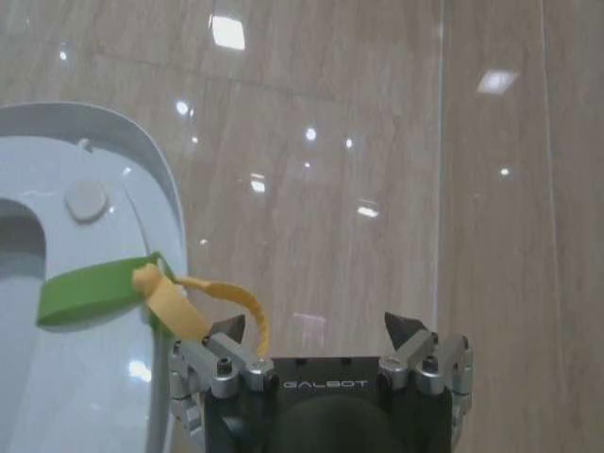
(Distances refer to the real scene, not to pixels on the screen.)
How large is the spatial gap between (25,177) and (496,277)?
510 mm

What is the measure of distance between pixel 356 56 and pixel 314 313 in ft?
1.35

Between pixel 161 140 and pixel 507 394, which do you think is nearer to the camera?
pixel 507 394

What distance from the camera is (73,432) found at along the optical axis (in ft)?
0.57

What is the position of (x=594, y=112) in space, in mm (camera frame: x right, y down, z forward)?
(262, -79, 270)

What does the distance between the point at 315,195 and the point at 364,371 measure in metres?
0.46

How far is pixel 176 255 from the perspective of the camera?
0.25 metres

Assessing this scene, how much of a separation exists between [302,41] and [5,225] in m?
0.55

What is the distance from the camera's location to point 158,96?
61.0 cm

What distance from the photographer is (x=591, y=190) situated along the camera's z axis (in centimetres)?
26.2

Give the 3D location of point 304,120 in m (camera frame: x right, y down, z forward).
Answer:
(0.000, -0.166, 0.612)

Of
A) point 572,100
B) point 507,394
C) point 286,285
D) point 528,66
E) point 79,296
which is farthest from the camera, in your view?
point 286,285

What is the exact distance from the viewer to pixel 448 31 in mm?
629

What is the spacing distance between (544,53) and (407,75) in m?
0.32

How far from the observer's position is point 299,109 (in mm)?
615

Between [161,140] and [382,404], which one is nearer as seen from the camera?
[382,404]

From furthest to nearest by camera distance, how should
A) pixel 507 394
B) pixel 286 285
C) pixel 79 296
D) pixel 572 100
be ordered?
pixel 286 285
pixel 507 394
pixel 572 100
pixel 79 296

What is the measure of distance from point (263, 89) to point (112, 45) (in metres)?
0.32

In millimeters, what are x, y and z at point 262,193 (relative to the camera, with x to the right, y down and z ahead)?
(-79, -52, 581)

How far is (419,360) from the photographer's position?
137 mm

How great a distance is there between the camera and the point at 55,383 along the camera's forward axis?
0.19 m

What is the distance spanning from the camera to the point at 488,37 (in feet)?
1.54

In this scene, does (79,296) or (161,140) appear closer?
(79,296)
